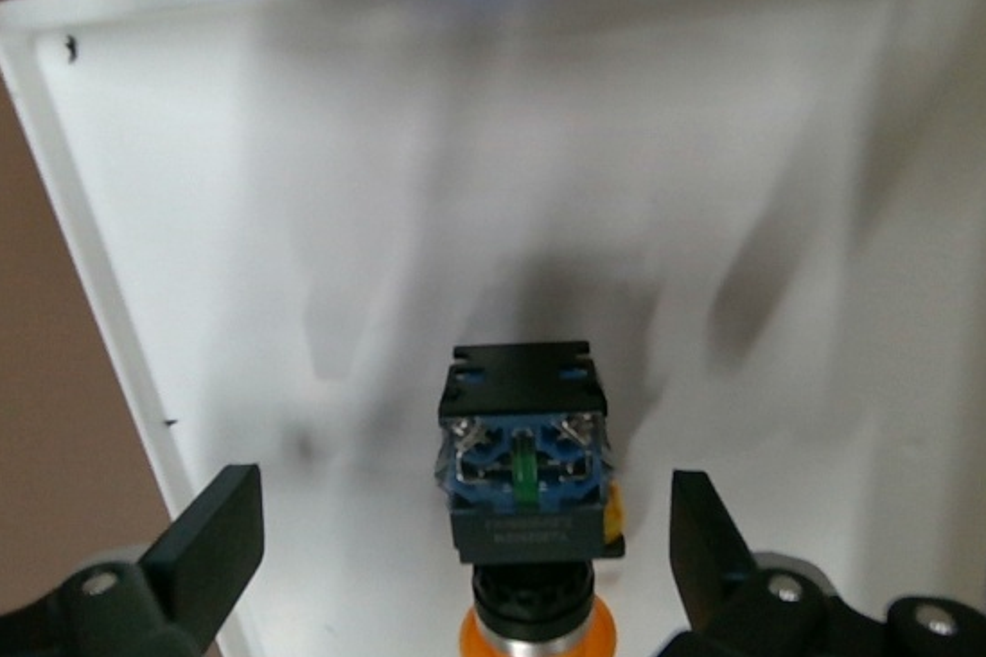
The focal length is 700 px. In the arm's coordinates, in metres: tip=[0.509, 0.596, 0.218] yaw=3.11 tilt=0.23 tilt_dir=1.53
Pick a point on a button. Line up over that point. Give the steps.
Button: at (528, 507)
Spot straight below the gripper: (472, 483)
Error right in the image ≈ 0.013 m
Error up in the image ≈ 0.009 m, ignoring height (the point only appears below the landing spot because of the viewpoint)
Image right, in the arm's axes = (cos(yaw), sin(yaw)) = (cos(3.11), sin(3.11)) = (-1.000, 0.032)
Image up, in the arm's axes = (-sin(yaw), cos(yaw)) = (-0.032, -1.000)
Move = error right · image right + error up · image up = 0.013 · (-1.000, 0.032) + 0.009 · (-0.032, -1.000) = (-0.013, -0.009) m
New position = tip + move = (0.509, 0.596) + (-0.013, -0.009) = (0.496, 0.587) m
Length of the move = √((-0.013)² + (-0.009)²) = 0.016 m
Lined up before moving (within 0.02 m)? 0.016 < 0.02, so yes
